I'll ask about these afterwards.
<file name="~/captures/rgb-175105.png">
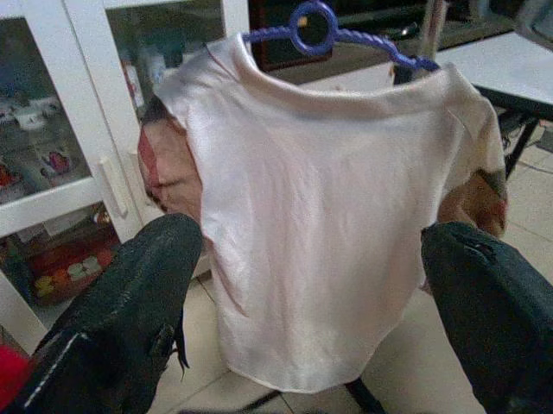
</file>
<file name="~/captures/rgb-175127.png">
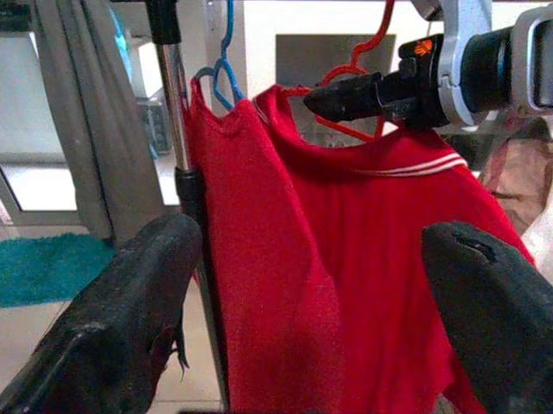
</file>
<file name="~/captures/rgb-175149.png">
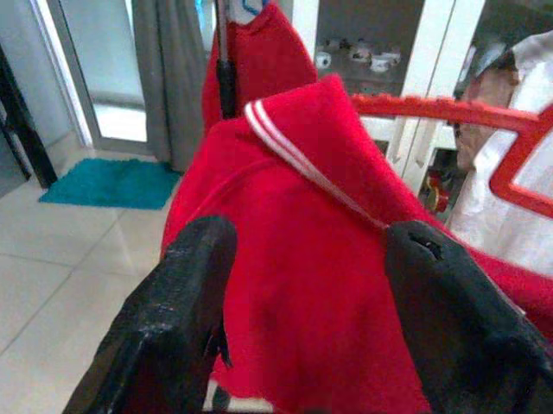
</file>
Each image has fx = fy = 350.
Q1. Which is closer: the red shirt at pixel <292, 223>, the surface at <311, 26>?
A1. the red shirt at pixel <292, 223>

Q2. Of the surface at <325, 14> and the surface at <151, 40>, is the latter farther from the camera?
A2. yes

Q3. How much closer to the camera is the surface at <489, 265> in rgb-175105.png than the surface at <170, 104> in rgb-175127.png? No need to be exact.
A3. 23 centimetres

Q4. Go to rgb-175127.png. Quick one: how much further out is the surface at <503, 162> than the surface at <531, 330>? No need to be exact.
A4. 39 centimetres

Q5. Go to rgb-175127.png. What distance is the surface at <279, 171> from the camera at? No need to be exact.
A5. 23 centimetres

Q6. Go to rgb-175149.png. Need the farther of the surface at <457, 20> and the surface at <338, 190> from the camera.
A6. the surface at <457, 20>

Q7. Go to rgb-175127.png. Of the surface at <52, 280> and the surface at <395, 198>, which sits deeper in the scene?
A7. the surface at <52, 280>

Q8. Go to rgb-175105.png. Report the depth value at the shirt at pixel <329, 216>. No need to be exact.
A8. 40 centimetres

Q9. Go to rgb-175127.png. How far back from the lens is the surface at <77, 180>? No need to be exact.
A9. 103 centimetres

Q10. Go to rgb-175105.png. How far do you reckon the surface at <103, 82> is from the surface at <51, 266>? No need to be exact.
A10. 53 centimetres

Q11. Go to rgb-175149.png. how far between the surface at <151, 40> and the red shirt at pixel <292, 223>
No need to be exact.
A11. 115 centimetres

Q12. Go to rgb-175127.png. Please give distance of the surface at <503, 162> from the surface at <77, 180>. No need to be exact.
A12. 106 centimetres

